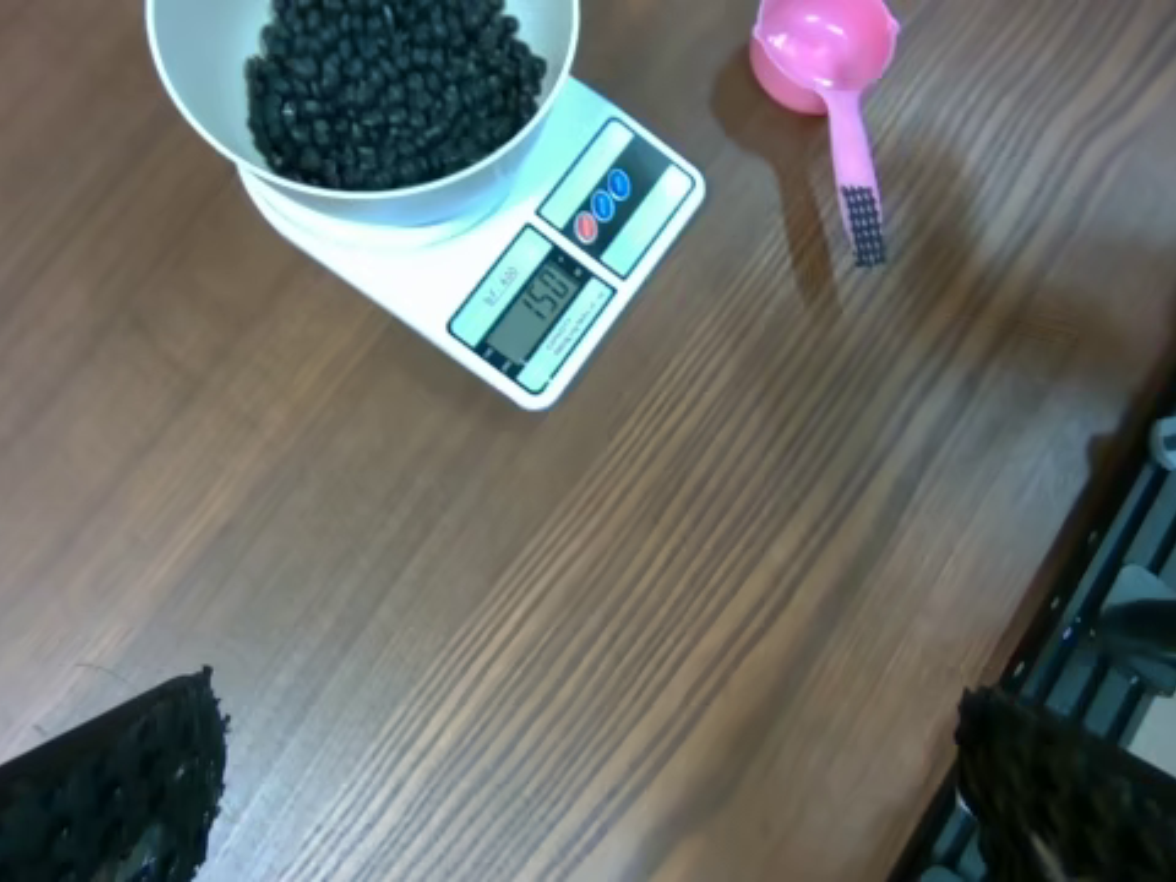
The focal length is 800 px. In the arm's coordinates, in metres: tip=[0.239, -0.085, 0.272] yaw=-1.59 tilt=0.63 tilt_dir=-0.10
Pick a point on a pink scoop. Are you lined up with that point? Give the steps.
Pink scoop: pixel (829, 37)
Spot straight below the gripper: (571, 616)
Error right in the picture ≈ 0.127 m
Error up in the picture ≈ 0.294 m
Picture right, in the arm's axes = (cos(yaw), sin(yaw)) = (cos(-1.59), sin(-1.59)) = (-0.019, -1.000)
Picture up, in the arm's axes = (-sin(yaw), cos(yaw)) = (1.000, -0.019)
Move = error right × picture right + error up × picture up = 0.127 × (-0.019, -1.000) + 0.294 × (1.000, -0.019) = (0.292, -0.133) m
New position = tip + move = (0.239, -0.085) + (0.292, -0.133) = (0.531, -0.218) m
Distance to move = √(0.292² + (-0.133)²) = 0.321 m
Lined up (within 0.02 m)? 0.321 ≥ 0.02, so no
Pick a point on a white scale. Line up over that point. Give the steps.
White scale: pixel (518, 290)
Spot straight below the gripper: (571, 616)
Error right in the picture ≈ -0.028 m
Error up in the picture ≈ 0.153 m
Picture right, in the arm's axes = (cos(yaw), sin(yaw)) = (cos(-1.59), sin(-1.59)) = (-0.019, -1.000)
Picture up, in the arm's axes = (-sin(yaw), cos(yaw)) = (1.000, -0.019)
Move = error right × picture right + error up × picture up = -0.028 × (-0.019, -1.000) + 0.153 × (1.000, -0.019) = (0.154, 0.025) m
New position = tip + move = (0.239, -0.085) + (0.154, 0.025) = (0.393, -0.060) m
Distance to move = √(0.154² + 0.025²) = 0.156 m
Already lined up (within 0.02 m)? 0.156 ≥ 0.02, so no
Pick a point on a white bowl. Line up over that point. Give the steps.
White bowl: pixel (219, 50)
Spot straight below the gripper: (571, 616)
Error right in the picture ≈ -0.157 m
Error up in the picture ≈ 0.240 m
Picture right, in the arm's axes = (cos(yaw), sin(yaw)) = (cos(-1.59), sin(-1.59)) = (-0.019, -1.000)
Picture up, in the arm's axes = (-sin(yaw), cos(yaw)) = (1.000, -0.019)
Move = error right × picture right + error up × picture up = -0.157 × (-0.019, -1.000) + 0.240 × (1.000, -0.019) = (0.243, 0.152) m
New position = tip + move = (0.239, -0.085) + (0.243, 0.152) = (0.482, 0.067) m
Distance to move = √(0.243² + 0.152²) = 0.287 m
Already lined up (within 0.02 m)? 0.287 ≥ 0.02, so no
